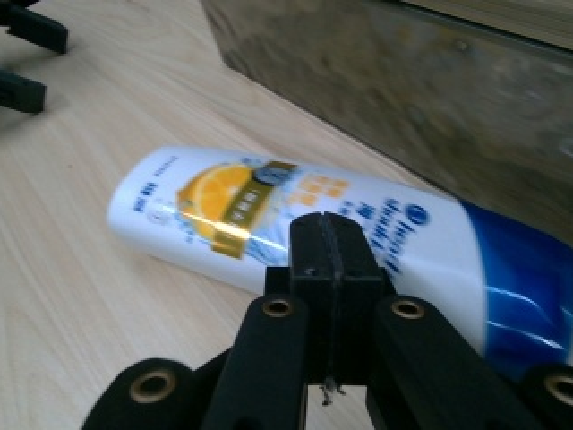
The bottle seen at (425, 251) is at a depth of 98 millimeters.
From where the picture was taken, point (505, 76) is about 112 millimeters away.
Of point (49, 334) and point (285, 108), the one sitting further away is point (285, 108).
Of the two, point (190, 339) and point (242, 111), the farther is point (242, 111).
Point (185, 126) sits 238 millimeters from the camera.
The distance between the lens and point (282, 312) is 71 millimeters.
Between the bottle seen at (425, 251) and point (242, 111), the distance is 167 millimeters.
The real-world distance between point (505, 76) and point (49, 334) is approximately 201 millimeters.
